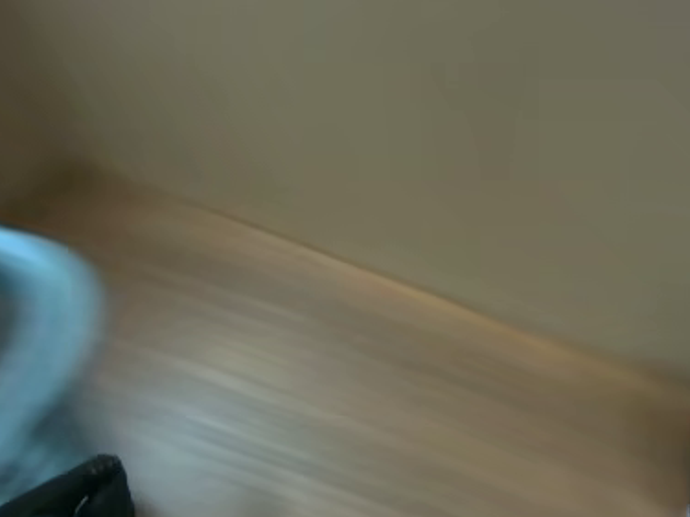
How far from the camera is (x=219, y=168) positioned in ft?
2.31

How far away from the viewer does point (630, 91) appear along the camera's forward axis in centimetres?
41.0

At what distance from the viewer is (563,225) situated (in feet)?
1.73

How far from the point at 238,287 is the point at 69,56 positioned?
304mm

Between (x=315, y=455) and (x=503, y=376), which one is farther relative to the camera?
(x=503, y=376)

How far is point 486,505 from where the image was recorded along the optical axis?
53.1 centimetres

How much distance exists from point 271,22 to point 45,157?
0.42 meters

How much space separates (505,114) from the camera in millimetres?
475

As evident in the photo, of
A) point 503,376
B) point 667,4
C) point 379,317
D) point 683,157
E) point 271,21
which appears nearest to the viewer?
point 667,4

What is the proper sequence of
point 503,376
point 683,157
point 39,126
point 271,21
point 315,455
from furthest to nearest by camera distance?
1. point 39,126
2. point 503,376
3. point 315,455
4. point 271,21
5. point 683,157

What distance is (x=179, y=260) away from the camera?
737mm

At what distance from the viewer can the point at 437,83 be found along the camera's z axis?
1.596ft

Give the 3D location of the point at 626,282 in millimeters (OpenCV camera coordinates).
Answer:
(267, 22, 537)

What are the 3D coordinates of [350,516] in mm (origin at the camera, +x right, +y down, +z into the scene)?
(6, 231, 532)

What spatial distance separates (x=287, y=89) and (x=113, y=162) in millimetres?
335

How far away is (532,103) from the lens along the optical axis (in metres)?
0.46

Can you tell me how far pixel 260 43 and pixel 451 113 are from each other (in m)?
0.18

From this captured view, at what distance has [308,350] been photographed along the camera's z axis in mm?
650

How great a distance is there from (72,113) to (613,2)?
0.63 m

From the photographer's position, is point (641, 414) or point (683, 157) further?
point (641, 414)

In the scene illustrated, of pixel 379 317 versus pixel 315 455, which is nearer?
pixel 315 455

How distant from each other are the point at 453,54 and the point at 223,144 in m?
0.30

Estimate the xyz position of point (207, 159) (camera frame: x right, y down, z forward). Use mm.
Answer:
(-152, -112, 704)
